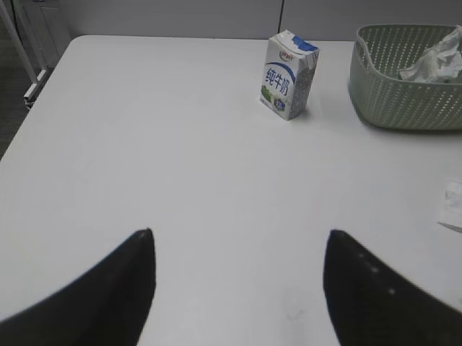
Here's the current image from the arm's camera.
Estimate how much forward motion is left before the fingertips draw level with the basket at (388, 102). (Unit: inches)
That'd be 14.7 in.

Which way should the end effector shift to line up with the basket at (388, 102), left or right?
That's right.

